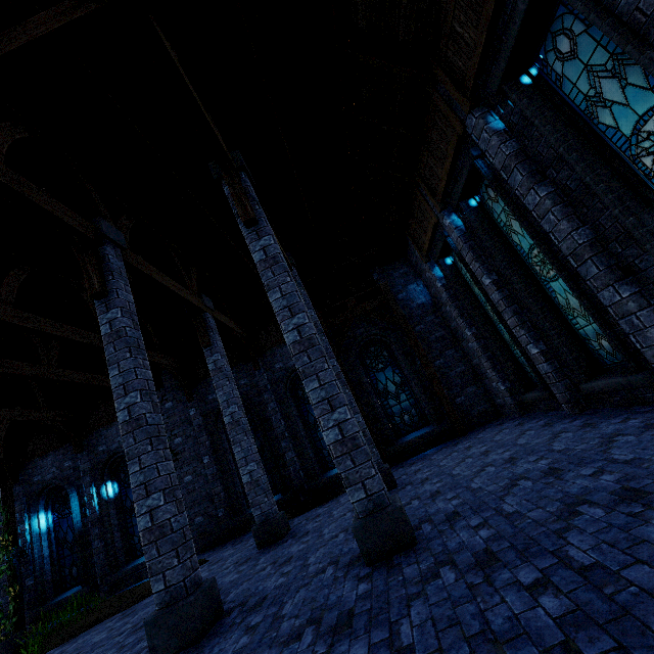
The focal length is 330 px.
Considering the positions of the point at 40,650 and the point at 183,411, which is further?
the point at 183,411

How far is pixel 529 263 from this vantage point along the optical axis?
7.10 meters

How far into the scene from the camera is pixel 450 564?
332 centimetres

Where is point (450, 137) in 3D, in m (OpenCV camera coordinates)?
(2.62, -4.04, 6.96)

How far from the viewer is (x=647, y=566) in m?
2.17

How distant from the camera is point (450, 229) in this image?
8773 mm

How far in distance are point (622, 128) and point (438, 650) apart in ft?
19.6

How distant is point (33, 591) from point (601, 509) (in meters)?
18.2

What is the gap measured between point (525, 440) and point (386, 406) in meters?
6.05

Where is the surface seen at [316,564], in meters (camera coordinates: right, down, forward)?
(-0.17, 3.73, 5.13)

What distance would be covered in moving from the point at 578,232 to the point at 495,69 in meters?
2.89

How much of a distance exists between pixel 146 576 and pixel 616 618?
1473cm

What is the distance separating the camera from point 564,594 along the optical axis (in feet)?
7.41

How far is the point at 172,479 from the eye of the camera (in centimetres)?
520

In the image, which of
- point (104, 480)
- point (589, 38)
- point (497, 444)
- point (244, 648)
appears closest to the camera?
point (244, 648)

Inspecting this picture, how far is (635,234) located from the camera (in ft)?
14.0

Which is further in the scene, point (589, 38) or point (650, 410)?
point (650, 410)

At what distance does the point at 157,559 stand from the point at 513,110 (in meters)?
8.79

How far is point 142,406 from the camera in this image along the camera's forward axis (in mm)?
5348

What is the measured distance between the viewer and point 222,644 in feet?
12.7

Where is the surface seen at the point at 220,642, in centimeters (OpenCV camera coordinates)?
(-129, 382, 396)

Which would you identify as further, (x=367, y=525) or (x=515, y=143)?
(x=515, y=143)

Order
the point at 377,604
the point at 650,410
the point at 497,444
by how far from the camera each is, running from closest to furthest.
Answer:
the point at 377,604 → the point at 650,410 → the point at 497,444
